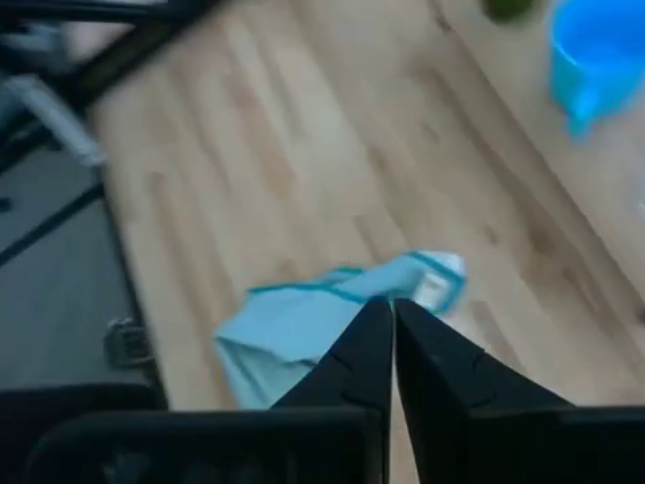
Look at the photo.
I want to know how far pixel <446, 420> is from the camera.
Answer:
6.7 centimeters
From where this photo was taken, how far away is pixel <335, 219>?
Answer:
54.6 centimeters
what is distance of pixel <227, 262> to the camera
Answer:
59.6 centimeters
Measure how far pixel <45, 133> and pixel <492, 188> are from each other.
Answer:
73.8 centimeters
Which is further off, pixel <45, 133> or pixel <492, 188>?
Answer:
pixel <45, 133>
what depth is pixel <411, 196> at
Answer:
51.2 centimeters
